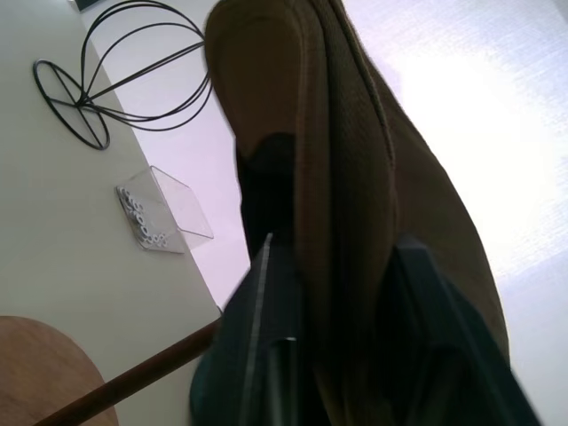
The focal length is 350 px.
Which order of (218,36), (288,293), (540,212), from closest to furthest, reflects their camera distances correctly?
(288,293)
(218,36)
(540,212)

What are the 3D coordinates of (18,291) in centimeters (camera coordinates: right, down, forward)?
(-17.4, 5.2, 22.9)

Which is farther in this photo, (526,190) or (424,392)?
(526,190)

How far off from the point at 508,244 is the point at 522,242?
0.075 feet

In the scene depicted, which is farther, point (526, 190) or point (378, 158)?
point (526, 190)

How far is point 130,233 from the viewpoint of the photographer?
0.419 meters

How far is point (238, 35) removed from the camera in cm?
10.3

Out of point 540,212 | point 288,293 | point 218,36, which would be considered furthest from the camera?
point 540,212

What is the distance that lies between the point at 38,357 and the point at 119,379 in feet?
0.215

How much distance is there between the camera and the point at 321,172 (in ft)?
0.218

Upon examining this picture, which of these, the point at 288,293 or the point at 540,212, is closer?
the point at 288,293

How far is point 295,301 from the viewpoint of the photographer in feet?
0.195

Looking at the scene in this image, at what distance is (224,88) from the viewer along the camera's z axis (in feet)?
0.384

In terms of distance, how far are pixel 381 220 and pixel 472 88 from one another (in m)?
0.699

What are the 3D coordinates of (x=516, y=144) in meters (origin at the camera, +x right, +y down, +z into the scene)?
(0.413, -0.121, 0.611)

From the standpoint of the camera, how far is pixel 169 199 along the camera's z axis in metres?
0.534

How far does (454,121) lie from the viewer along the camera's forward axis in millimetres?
631

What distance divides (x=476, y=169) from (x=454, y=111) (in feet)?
0.372

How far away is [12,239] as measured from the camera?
24.8 cm

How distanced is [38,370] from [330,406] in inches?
8.01

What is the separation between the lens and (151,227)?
0.479 meters

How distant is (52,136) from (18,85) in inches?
2.30

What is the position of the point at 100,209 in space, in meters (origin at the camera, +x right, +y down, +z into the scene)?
(-0.200, -0.004, 0.387)
